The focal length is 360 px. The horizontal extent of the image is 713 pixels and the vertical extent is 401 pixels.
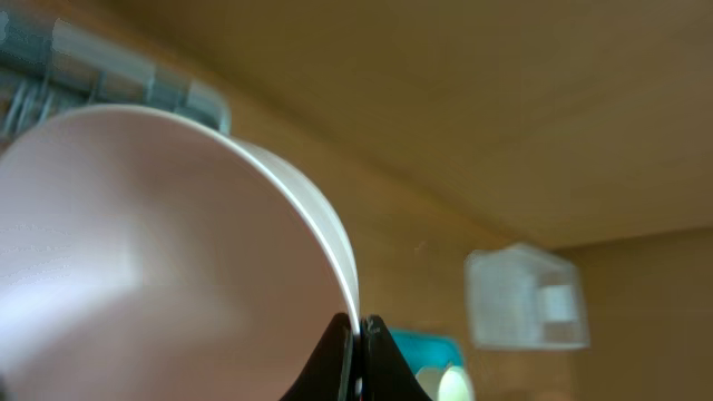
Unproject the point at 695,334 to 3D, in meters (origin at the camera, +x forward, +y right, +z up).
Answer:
(0.864, 0.815, -0.321)

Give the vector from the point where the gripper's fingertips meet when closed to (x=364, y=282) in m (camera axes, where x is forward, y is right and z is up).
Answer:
(0.444, 0.012, -0.087)

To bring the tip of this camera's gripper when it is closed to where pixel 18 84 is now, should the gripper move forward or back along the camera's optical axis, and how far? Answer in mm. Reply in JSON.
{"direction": "forward", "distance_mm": 203}

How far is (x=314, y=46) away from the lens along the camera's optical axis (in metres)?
0.41

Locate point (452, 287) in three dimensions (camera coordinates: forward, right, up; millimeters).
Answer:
(691, 182, -165)

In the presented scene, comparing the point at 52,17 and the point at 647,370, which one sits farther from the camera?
the point at 647,370

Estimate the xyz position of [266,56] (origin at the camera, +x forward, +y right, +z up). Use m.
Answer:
(0.427, -0.108, 0.172)

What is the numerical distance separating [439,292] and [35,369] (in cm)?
61.6

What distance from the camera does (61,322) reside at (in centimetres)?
11.1

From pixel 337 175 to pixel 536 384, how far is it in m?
0.69

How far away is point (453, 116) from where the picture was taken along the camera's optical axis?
507mm

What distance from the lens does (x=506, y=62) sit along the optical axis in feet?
1.33

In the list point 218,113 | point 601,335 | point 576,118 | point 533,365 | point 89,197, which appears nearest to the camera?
point 89,197

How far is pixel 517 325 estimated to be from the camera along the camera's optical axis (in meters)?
0.82

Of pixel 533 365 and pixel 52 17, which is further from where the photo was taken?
pixel 533 365

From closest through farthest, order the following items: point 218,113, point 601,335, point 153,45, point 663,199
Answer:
point 218,113 → point 153,45 → point 663,199 → point 601,335

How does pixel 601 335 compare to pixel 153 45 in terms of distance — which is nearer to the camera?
pixel 153 45

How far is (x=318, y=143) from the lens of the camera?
54.5 centimetres

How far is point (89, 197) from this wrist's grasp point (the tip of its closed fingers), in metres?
0.09

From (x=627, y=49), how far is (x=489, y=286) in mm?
528

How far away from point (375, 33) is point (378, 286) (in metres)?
0.35

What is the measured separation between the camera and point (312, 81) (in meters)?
0.46

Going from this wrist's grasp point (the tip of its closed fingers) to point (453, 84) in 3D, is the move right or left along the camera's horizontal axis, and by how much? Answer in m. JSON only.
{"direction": "right", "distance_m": 0.119}

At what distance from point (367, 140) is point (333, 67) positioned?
0.555 ft

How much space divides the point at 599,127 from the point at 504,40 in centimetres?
23.7

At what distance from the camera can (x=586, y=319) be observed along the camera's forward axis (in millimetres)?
1037

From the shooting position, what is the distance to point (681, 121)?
0.48 m
